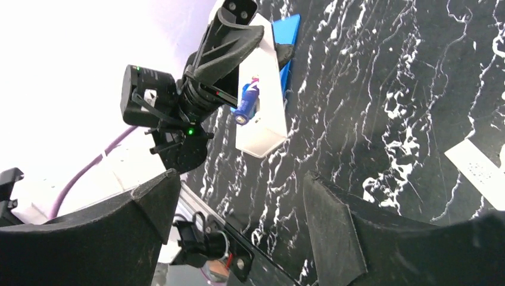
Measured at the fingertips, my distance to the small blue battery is 0.043 metres.
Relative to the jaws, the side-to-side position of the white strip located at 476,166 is 0.263 metres right.
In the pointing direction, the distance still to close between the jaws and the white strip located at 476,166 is 0.083 metres.
